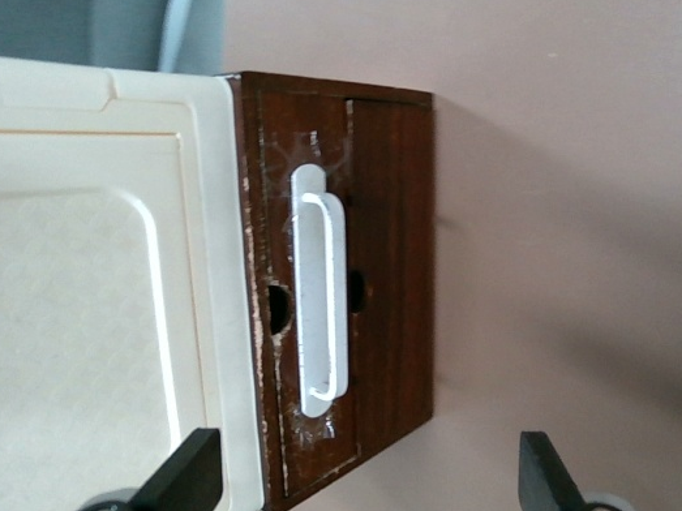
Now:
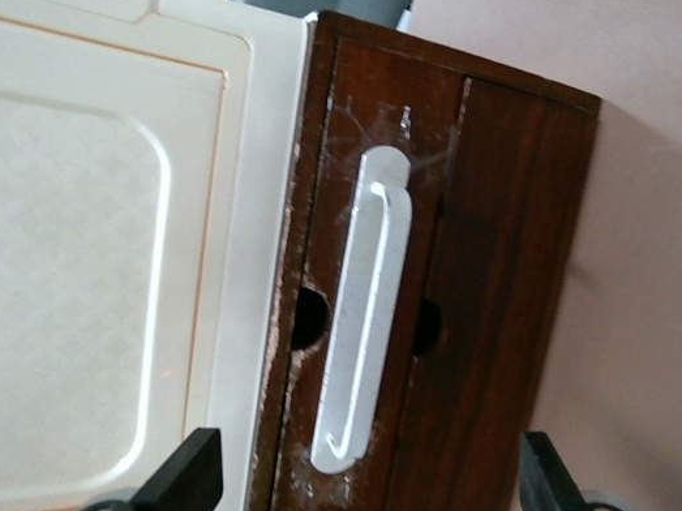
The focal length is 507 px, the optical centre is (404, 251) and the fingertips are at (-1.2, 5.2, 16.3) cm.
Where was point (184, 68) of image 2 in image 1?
[145, 138]
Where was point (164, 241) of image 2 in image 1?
[161, 280]
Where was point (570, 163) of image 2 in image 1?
[423, 145]
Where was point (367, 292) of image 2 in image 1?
[324, 275]
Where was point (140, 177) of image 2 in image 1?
[130, 235]
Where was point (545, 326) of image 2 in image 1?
[429, 266]
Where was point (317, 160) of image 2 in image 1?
[261, 187]
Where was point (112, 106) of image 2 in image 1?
[96, 182]
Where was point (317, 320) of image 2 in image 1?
[282, 306]
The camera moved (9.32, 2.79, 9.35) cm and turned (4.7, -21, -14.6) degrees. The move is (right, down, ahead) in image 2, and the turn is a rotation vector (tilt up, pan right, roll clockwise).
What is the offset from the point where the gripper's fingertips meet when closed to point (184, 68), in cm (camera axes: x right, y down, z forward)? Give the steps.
Match in image 1: (145, 138)
Lens distortion: small
Corrected for the turn = (145, 138) rotated by (-4.7, 21, 14.6) degrees = (377, 157)
Shift in x = 377 - 184 = 193 px
Pixels from centre = 377 - 404 = -27 px
Depth = (focal length × move right - pixels from centre × move ahead) / shift = (507 × 9.32 - (-27) × 9.35) / 193 = (4725.24 - (-252.45)) / 193 = 4977.69 / 193 = 25.8 cm
Right of the camera = (x - centre x) × depth / focal length = (184 - 404) × 25.8 / 507 = -11.2 cm
Down from the camera = (y - centre y) × depth / focal length = (68 - 251) × 25.8 / 507 = -9.3 cm
From the fingertips = (right, down, depth) - fingertips = (-11.2, -9.3, 25.8) - (-1.2, 5.2, 16.3) = (-10.0, -14.5, 9.5) cm
Would the fingertips close on that exact spot? no
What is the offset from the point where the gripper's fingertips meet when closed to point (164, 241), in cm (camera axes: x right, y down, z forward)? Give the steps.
Match in image 1: (161, 280)
Lens distortion: small
Corrected for the turn = (161, 280) rotated by (-4.7, 21, 14.6) degrees = (356, 283)
Shift in x = 356 - 164 = 192 px
Pixels from centre = 356 - 404 = -48 px
Depth = (focal length × move right - pixels from centre × move ahead) / shift = (507 × 9.32 - (-48) × 9.35) / 192 = (4725.24 - (-448.8)) / 192 = 5174.04 / 192 = 26.9 cm
Right of the camera = (x - centre x) × depth / focal length = (164 - 404) × 26.9 / 507 = -12.7 cm
Down from the camera = (y - centre y) × depth / focal length = (241 - 251) × 26.9 / 507 = -0.5 cm
From the fingertips = (right, down, depth) - fingertips = (-12.7, -0.5, 26.9) - (-1.2, 5.2, 16.3) = (-11.5, -5.7, 10.6) cm
Would the fingertips close on that exact spot? no
